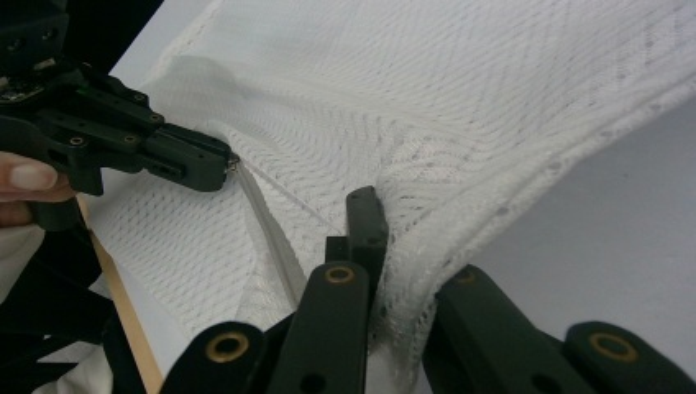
Input: Tell me the distance from the viewpoint to pixel (x=416, y=156). Roughly is fine. Spell it out.
Output: one hundred twenty-nine millimetres
Input: From this vantage point, how far off is pixel (x=668, y=176)? Roughly is fine. Spell it out.
Output: one hundred six millimetres
Input: Need depth of pixel (x=366, y=192) from the camera. Roughly is fine. Spell it out.
Output: one hundred nine millimetres
Input: Would you say pixel (x=619, y=306) is behind pixel (x=424, y=41), depth-wise, from the camera's view? Answer yes or no.
Output: no
Input: Where along the depth axis is pixel (x=178, y=227), counting from the camera? Roughly is fine. Spell it out.
Output: two hundred thirteen millimetres
Input: i need the depth for pixel (x=677, y=256)
Roughly is fine. Spell it out.
Output: ninety-eight millimetres
Input: how far apart pixel (x=178, y=227) and pixel (x=416, y=156)
Roughly is fine. Spell it out.
Output: one hundred fifty-five millimetres
Input: Give the 3D distance separating pixel (x=619, y=306) and pixel (x=668, y=176). Roughly is fine. Spell it out.
Output: forty-two millimetres
